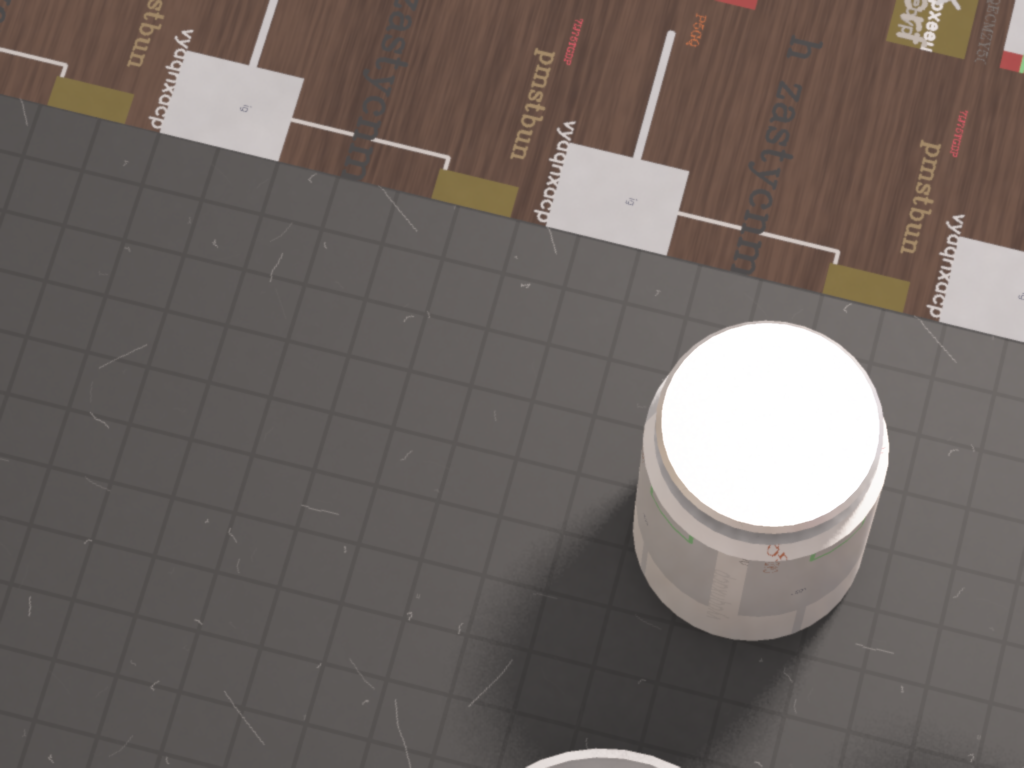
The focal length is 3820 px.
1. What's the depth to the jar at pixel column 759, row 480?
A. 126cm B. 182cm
A
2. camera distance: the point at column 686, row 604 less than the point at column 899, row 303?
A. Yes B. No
A
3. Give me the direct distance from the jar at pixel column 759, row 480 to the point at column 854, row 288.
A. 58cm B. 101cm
B
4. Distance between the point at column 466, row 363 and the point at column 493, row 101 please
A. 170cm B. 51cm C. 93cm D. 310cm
C
